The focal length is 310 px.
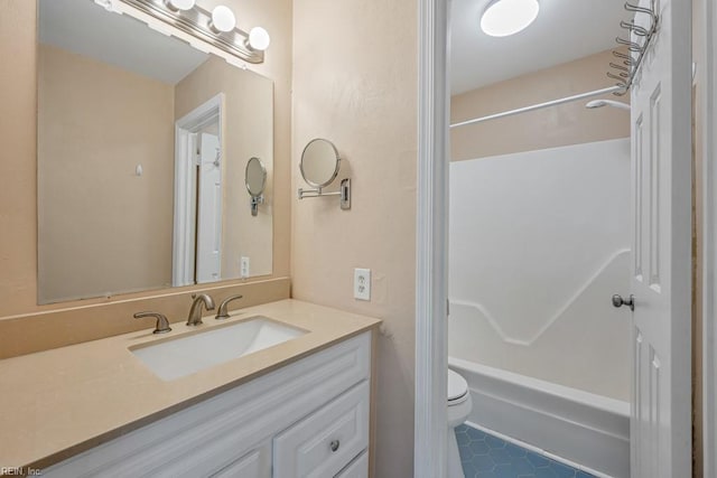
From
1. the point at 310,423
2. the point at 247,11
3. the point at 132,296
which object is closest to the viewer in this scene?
the point at 310,423

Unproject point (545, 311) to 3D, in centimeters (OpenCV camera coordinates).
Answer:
(129, 51, 216)

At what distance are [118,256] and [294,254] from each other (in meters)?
0.66

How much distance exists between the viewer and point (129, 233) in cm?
104

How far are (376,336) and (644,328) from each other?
0.90 meters

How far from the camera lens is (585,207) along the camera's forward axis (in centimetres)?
203

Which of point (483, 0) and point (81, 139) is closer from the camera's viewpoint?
point (81, 139)

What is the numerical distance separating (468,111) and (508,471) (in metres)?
2.52

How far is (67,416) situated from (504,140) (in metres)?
2.75

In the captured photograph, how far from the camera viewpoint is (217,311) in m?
1.17

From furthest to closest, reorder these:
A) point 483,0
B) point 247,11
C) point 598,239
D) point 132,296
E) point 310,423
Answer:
point 598,239, point 483,0, point 247,11, point 132,296, point 310,423

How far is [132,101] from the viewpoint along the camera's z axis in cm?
103

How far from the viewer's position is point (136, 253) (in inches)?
41.2

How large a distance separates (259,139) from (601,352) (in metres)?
2.37

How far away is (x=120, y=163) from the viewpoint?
1011mm

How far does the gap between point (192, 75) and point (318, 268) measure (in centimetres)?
89

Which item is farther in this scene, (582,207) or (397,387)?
(582,207)

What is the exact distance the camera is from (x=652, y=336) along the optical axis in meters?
0.95

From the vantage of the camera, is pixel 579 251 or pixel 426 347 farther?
pixel 579 251

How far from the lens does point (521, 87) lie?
2.39 m

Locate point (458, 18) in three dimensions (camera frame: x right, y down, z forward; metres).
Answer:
(0.58, -1.27, 1.79)

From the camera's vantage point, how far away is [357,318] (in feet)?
3.84

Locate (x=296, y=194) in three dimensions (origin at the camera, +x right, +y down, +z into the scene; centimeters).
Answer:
(-29, -21, 148)
